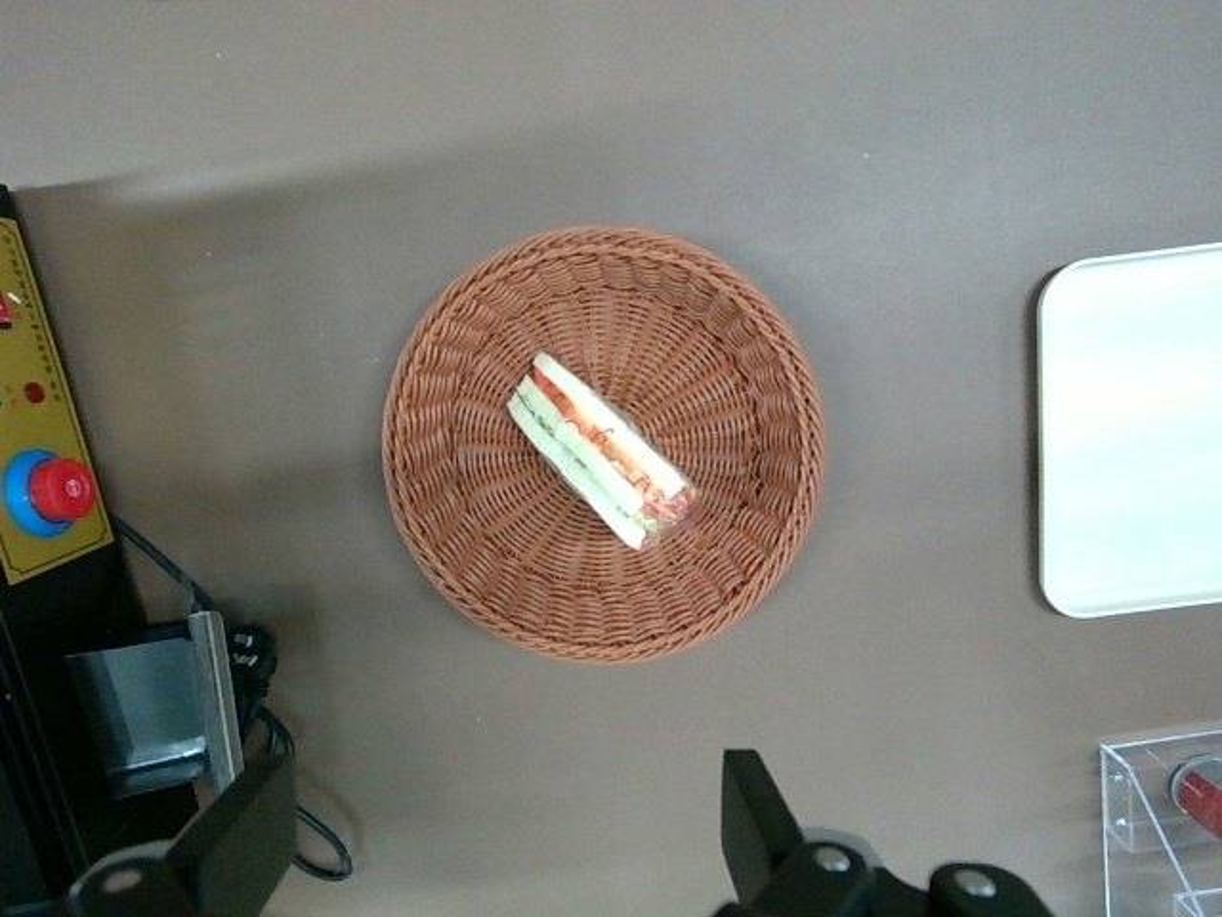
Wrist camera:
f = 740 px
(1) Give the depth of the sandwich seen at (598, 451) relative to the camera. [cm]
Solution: Approx. 45.0 cm.
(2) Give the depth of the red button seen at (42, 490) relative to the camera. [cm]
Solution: Approx. 47.6 cm.
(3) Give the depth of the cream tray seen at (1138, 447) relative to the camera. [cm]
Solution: Approx. 54.3 cm.
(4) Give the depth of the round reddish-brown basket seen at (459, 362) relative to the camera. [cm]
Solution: Approx. 51.0 cm.
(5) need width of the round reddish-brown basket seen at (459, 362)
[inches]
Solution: Approx. 11.5 in.
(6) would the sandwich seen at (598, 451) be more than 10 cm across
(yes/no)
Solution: No.
